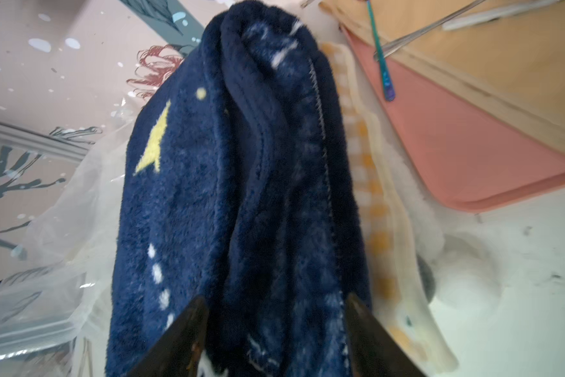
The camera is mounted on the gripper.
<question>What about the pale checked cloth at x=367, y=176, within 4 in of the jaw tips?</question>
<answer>no</answer>
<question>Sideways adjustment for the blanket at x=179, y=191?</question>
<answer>My estimate is 7.8 cm left.</answer>
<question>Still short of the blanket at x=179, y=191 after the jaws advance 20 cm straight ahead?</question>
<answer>no</answer>
